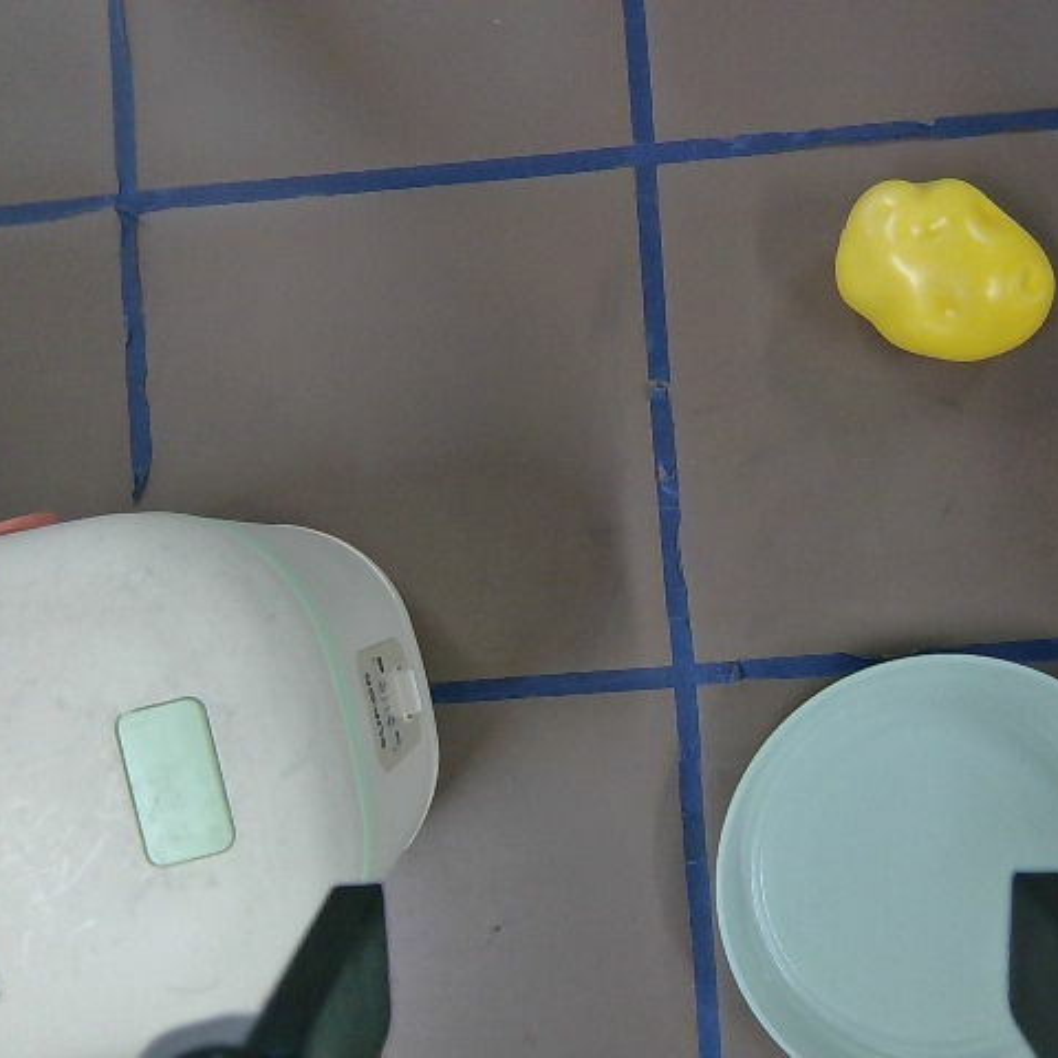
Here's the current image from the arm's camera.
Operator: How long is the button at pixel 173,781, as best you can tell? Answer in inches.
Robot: 2 inches.
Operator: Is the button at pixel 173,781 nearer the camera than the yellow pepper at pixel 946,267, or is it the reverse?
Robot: The button.
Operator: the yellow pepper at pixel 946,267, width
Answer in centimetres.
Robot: 9 centimetres.
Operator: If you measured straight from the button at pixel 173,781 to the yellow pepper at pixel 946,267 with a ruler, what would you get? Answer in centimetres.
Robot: 34 centimetres.
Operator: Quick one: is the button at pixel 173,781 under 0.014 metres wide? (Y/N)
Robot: N.
